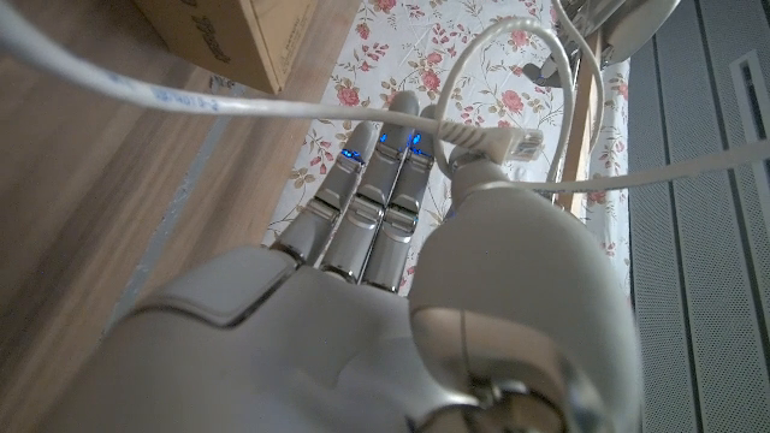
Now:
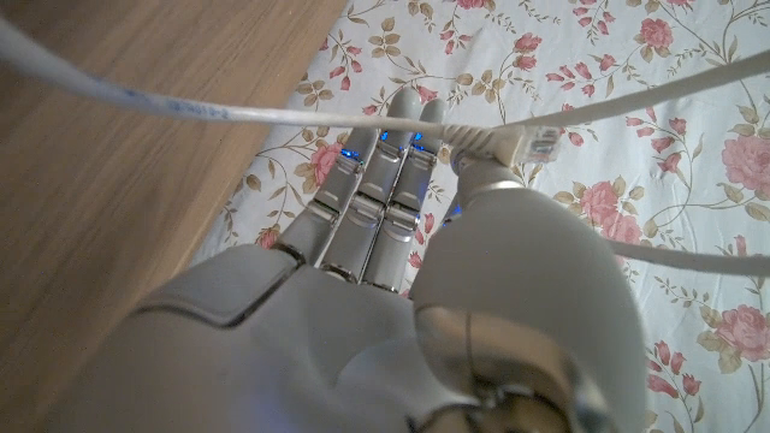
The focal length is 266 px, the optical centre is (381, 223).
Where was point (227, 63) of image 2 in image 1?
[260, 191]
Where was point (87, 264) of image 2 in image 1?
hidden
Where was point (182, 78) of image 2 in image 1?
[243, 212]
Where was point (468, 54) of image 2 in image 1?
hidden
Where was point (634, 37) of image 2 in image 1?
hidden
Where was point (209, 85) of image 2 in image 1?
[252, 208]
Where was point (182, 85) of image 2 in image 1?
[243, 216]
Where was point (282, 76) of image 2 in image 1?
[280, 182]
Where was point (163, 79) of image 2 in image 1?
[237, 217]
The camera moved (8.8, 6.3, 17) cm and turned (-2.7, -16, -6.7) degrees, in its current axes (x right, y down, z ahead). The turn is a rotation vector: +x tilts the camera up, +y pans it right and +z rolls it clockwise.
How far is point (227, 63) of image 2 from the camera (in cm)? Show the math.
Same point in image 1: (260, 191)
Lens distortion: small, but non-square pixels can throw off triangulation
Estimated depth ≈ 25.1 cm
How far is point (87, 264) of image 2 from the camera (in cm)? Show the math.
Same point in image 1: hidden, so can't triangulate
Estimated depth ≈ 20.7 cm
